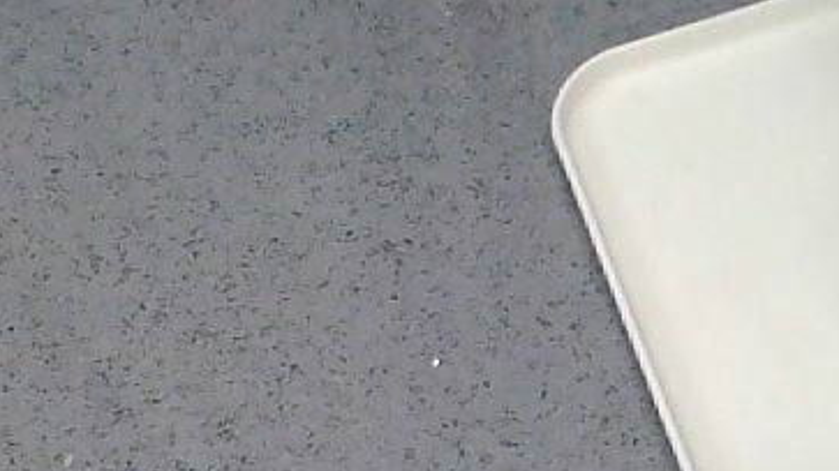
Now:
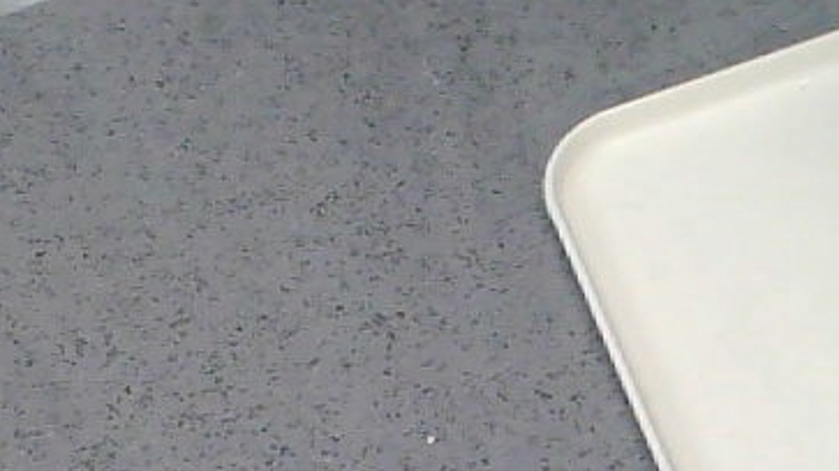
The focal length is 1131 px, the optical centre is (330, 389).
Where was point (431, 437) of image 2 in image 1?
[435, 359]
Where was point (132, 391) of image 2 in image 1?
[147, 307]
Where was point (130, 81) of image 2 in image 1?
[146, 2]
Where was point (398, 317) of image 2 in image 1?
[406, 244]
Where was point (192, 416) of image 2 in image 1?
[205, 333]
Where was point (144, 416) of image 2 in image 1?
[158, 332]
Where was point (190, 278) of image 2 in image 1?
[204, 199]
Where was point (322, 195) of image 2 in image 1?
[335, 121]
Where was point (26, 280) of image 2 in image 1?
[42, 196]
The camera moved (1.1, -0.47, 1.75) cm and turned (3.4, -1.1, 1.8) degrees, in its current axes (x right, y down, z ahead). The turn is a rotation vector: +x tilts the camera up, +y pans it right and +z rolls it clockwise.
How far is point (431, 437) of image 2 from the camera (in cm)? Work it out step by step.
Match in image 1: (435, 359)
Lens distortion: small
Without the rotation = (435, 359) rotated by (-3.4, 1.1, -1.8) degrees = (457, 423)
Shift in x = 457 − 431 = 26 px
Pixels from centre = 457 − 330 = 127 px
Depth = (focal length × move right − pixels from centre × move ahead) / shift = (1131 × 1.1 − 127 × 1.75) / 26 = (1244.1 − 222.25) / 26 = 1021.85 / 26 = 39.3 cm
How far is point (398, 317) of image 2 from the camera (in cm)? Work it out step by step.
Match in image 1: (406, 244)
Lens distortion: small
Without the rotation = (406, 244) rotated by (-3.4, 1.1, -1.8) degrees = (424, 309)
Shift in x = 424 − 398 = 26 px
Pixels from centre = 424 − 330 = 94 px
Depth = (focal length × move right − pixels from centre × move ahead) / shift = (1131 × 1.1 − 94 × 1.75) / 26 = (1244.1 − 164.5) / 26 = 1079.6 / 26 = 41.5 cm
